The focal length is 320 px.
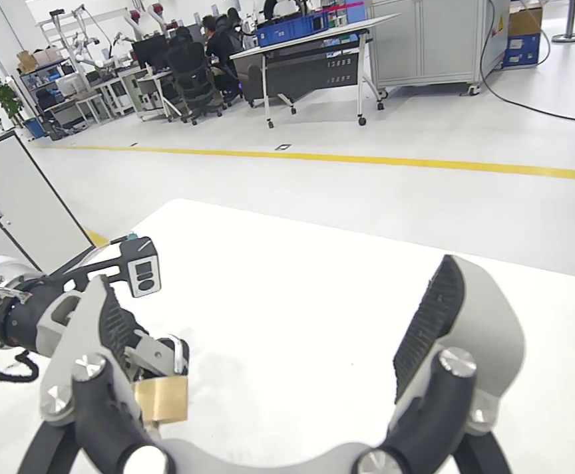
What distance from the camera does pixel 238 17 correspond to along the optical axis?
4.46m

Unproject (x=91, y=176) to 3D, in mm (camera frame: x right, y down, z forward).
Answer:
(-2471, -790, 3791)

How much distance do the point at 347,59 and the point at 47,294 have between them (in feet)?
10.49

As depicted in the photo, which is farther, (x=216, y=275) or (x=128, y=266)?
(x=216, y=275)

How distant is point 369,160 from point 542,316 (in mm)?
2081

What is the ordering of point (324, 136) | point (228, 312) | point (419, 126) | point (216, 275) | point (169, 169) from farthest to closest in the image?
point (169, 169) > point (324, 136) > point (419, 126) > point (216, 275) > point (228, 312)

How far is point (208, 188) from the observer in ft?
8.68

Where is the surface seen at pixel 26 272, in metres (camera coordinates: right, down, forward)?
(-0.225, 0.030, 0.243)

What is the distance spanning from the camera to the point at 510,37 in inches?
124.24

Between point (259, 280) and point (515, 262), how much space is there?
126.2 centimetres

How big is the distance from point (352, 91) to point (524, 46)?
1614mm

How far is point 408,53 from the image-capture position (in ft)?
9.74

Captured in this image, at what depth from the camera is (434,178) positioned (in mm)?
1922

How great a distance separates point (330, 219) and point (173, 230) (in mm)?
1305

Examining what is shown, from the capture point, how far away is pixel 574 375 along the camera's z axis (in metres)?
0.27

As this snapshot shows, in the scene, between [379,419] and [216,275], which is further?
[216,275]

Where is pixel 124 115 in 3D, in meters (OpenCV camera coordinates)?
(-3.270, -2.510, 6.199)

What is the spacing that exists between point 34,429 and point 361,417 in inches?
15.86

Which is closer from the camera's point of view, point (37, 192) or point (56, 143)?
point (37, 192)

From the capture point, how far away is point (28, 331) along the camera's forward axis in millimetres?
223

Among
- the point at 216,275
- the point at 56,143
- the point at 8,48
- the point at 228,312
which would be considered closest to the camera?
the point at 228,312

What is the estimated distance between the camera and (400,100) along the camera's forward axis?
3102mm

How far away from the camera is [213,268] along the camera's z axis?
50.7cm
